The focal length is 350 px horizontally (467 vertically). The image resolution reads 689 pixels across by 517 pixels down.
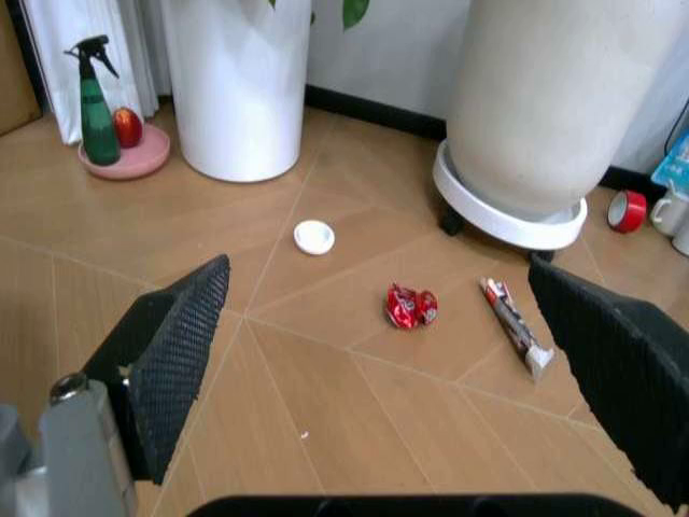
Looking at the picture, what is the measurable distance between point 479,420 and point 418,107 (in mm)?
901

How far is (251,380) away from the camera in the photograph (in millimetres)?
570

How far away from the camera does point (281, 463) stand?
0.495 m

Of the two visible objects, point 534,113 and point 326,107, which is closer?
point 534,113

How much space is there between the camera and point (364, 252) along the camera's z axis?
2.672ft

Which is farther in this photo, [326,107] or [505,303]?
[326,107]

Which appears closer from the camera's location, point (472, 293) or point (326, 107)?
point (472, 293)

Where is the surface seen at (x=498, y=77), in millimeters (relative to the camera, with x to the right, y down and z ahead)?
(327, -283, 704)

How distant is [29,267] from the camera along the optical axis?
65.0cm

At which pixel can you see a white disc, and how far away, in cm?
(315, 236), 80.1 cm

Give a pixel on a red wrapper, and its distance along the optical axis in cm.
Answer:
[411,307], 66.0 cm

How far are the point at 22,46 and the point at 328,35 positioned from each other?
34.29 inches

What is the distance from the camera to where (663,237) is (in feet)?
3.422

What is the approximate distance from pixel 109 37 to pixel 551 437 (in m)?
1.170

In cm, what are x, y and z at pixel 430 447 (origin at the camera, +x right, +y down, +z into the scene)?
(14.2, 21.9, 54.0)

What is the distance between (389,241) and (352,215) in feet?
0.373

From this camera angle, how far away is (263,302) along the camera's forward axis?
679 millimetres

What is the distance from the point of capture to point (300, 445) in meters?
0.516

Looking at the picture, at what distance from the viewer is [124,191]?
2.737 feet

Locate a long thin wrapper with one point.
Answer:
(518,326)
